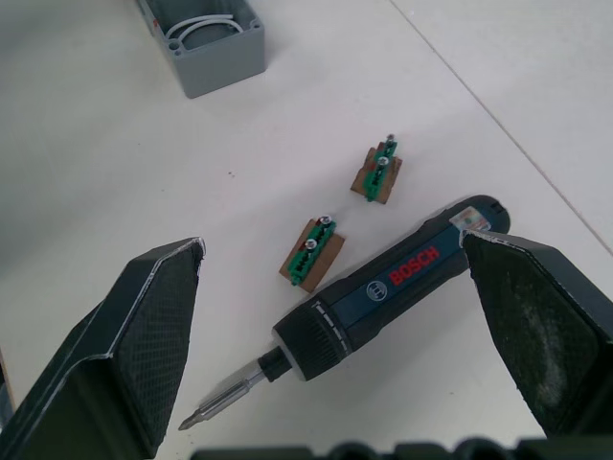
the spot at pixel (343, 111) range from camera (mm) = 289
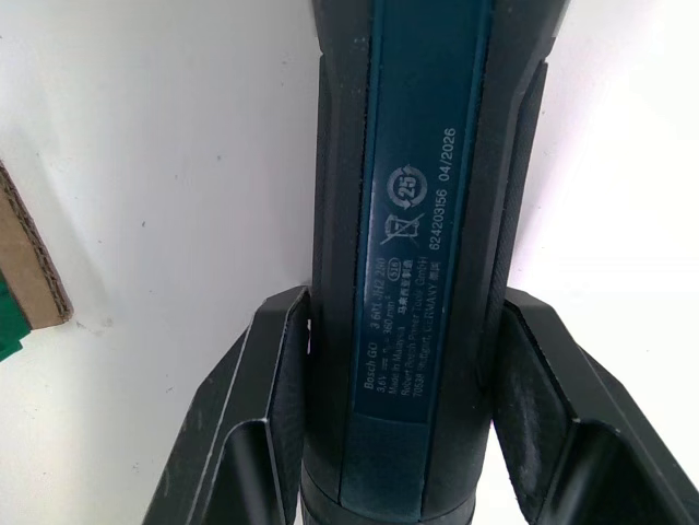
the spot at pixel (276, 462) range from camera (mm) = 63
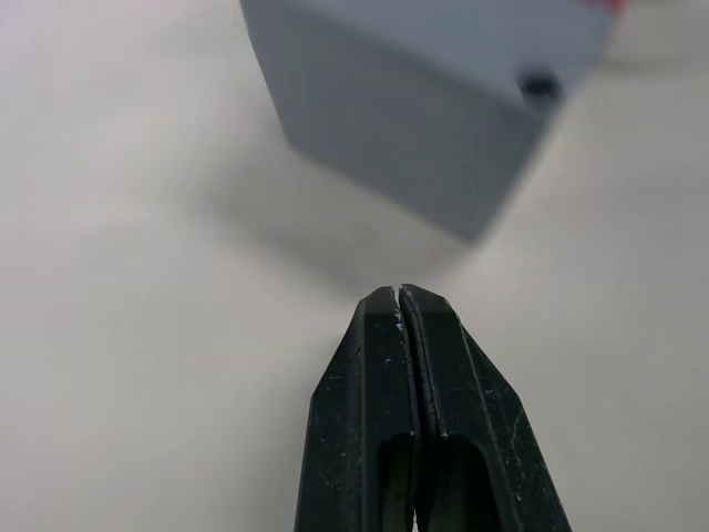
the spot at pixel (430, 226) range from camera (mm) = 125
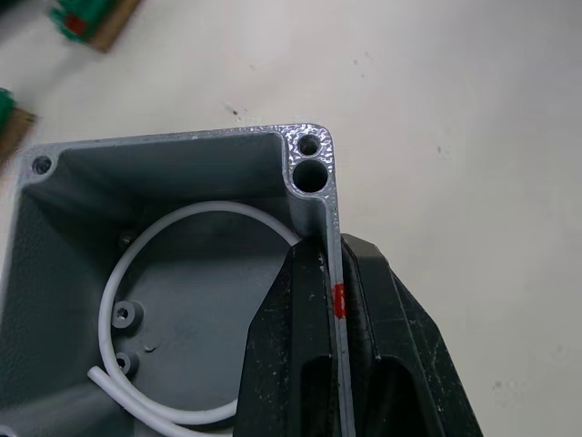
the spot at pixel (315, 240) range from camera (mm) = 85
